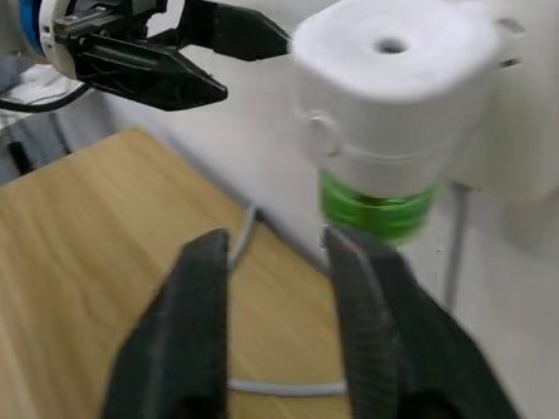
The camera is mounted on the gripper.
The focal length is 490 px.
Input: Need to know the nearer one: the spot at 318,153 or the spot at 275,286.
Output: The spot at 318,153
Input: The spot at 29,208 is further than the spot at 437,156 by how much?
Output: 0.383 metres
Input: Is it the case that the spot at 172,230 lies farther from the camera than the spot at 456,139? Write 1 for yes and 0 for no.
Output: 1
